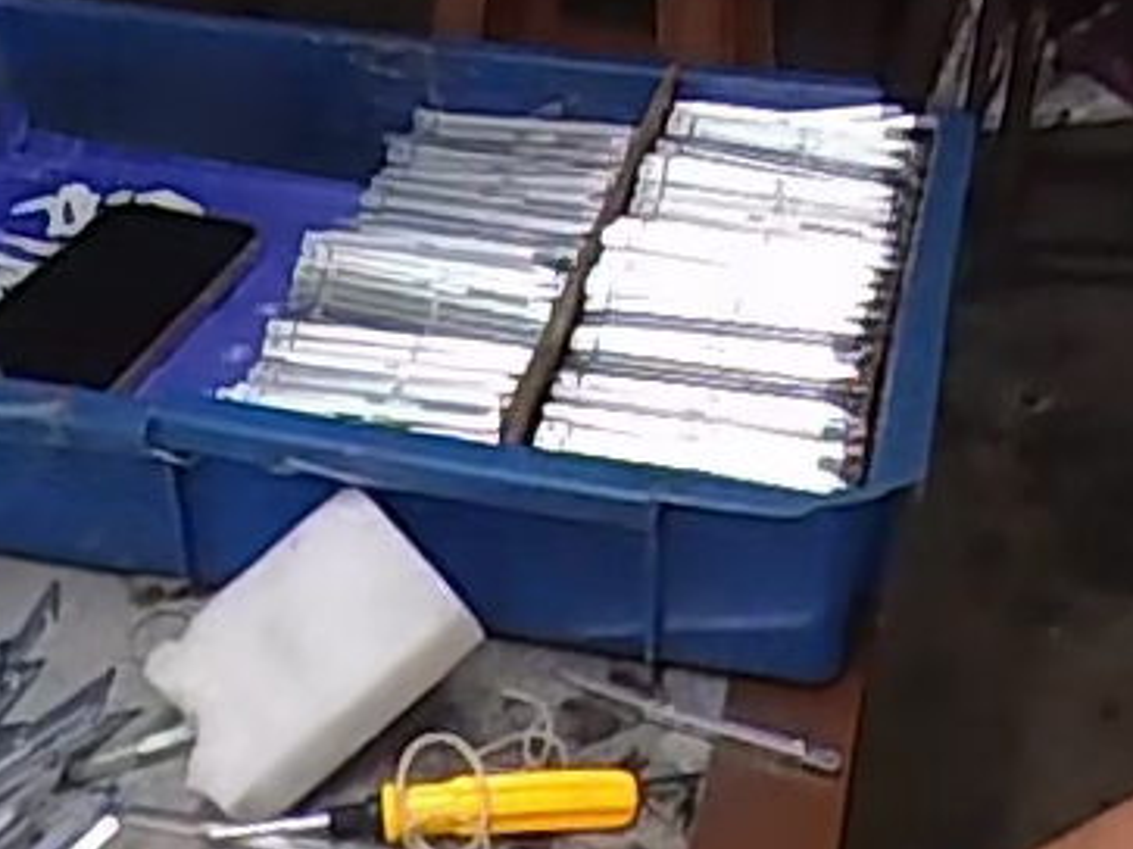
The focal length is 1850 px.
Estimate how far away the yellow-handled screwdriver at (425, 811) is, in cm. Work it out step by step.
Edge pixels: (210, 830), (641, 805)
Real size across the view ≈ 11.8 cm
Apparent size = √((641 − 210)² + (830 − 805)²) = 432 px
Depth = focal length × real size ÷ apparent size = 1850 × 11.8 ÷ 432 = 50.5 cm
